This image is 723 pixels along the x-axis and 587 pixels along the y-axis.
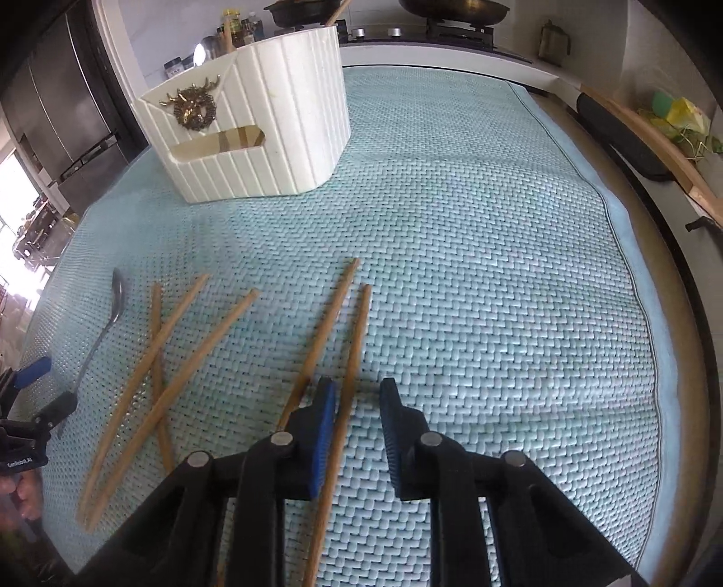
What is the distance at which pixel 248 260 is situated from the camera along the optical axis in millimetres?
174

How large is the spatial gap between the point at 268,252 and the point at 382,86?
376 mm

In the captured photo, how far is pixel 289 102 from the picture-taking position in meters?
0.133

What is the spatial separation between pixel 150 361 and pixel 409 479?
16.6 cm

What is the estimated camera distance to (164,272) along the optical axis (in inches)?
7.20

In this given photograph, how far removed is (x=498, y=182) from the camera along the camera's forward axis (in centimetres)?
19.1

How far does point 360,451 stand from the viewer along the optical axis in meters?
0.115

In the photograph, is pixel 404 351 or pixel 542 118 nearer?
pixel 404 351

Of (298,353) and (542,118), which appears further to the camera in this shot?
(542,118)

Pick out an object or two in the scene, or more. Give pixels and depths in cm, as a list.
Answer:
- woven mat [475, 271]: 15.5 cm

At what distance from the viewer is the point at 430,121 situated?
25.8 cm

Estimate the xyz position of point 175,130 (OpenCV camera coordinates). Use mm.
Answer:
(-140, -140, 144)

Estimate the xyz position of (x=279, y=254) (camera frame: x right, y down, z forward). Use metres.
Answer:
(-0.051, -0.038, 0.173)

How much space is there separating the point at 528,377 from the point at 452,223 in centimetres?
11.1

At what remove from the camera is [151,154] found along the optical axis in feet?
1.147

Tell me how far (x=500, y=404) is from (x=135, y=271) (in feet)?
0.963

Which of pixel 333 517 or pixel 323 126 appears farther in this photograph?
pixel 323 126

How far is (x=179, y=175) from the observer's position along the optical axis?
0.620 feet
